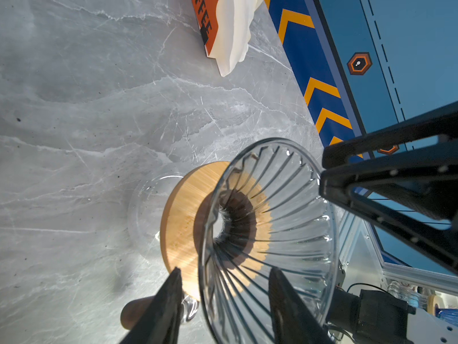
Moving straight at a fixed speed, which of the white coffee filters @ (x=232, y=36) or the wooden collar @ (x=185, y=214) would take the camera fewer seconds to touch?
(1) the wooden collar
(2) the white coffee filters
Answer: 1
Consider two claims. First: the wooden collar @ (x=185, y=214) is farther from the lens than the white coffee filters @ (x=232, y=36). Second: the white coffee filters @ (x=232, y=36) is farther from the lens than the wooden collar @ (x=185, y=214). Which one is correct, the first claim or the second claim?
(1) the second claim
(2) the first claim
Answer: 1
